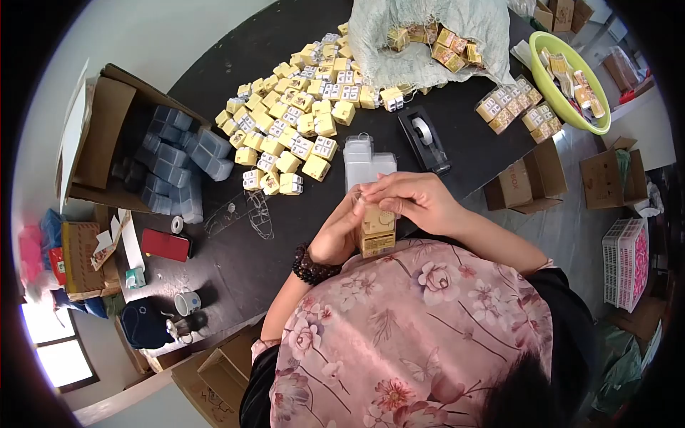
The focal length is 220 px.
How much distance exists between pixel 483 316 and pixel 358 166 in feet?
1.115

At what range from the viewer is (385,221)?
0.295 m

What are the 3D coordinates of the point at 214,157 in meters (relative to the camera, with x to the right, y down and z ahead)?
(-0.362, -0.165, 0.498)

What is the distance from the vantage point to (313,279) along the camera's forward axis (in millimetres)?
310

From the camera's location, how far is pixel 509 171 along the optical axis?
28.91 inches

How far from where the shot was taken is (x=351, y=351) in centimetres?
19.3

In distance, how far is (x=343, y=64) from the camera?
1.476 feet

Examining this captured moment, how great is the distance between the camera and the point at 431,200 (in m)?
0.244

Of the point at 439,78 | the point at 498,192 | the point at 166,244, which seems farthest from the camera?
the point at 498,192

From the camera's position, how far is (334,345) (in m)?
0.204

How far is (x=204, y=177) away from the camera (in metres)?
0.571

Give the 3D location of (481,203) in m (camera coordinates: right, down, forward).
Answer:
(0.697, -0.077, 0.985)

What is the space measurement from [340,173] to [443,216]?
291 mm

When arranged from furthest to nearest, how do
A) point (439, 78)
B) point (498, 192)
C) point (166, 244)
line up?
point (498, 192), point (166, 244), point (439, 78)

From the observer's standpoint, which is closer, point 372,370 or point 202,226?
point 372,370

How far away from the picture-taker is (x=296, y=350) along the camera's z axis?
0.708 ft

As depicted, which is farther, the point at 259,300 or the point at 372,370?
the point at 259,300

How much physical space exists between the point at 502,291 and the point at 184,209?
0.741 meters

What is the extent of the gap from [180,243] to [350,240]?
56.4cm

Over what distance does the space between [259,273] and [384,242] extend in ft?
1.221

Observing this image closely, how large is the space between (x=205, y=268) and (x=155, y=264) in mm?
372

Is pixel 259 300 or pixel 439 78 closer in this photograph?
pixel 439 78

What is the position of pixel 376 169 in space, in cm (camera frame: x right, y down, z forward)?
(5.6, -9.6, 41.6)
